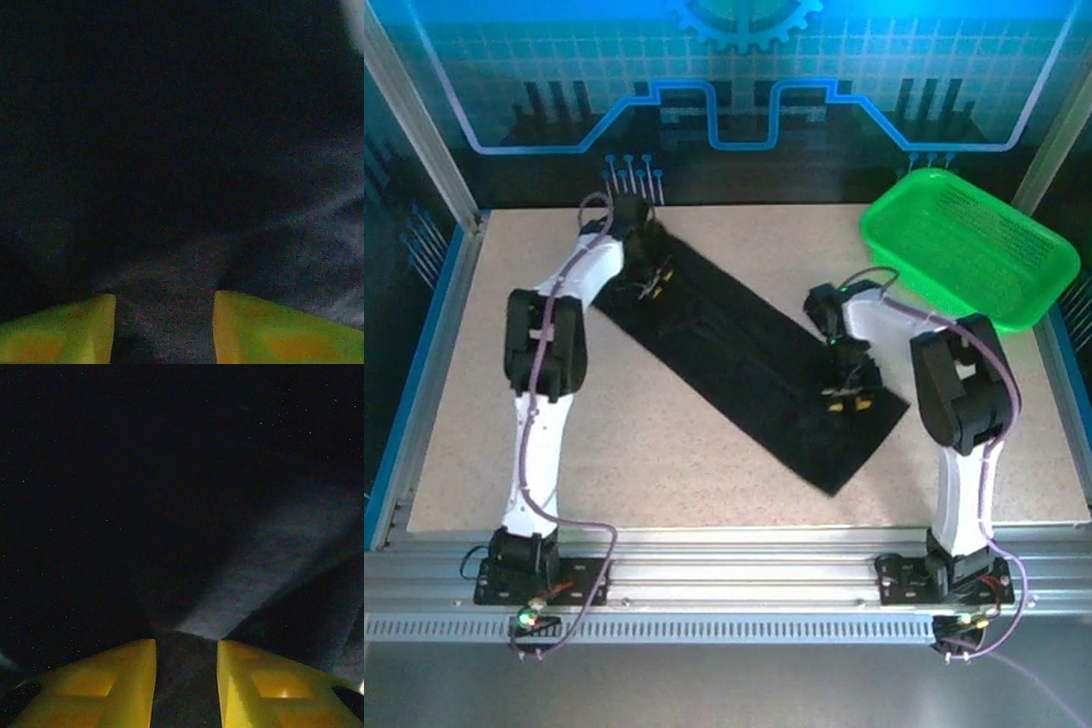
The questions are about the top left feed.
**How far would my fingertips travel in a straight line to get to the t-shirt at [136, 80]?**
5.9 cm.

